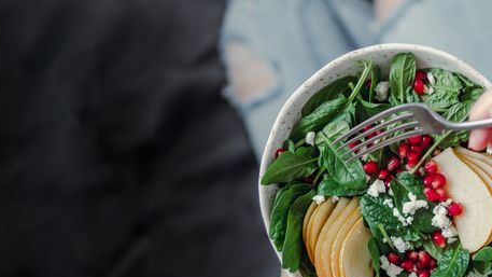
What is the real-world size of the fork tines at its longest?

The estimated length of the fork tines is 5.7 cm.

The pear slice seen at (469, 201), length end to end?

The longest measurement of the pear slice seen at (469, 201) is around 7.3 cm.

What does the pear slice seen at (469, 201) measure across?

Edge to edge, the pear slice seen at (469, 201) spans 3.3 cm.

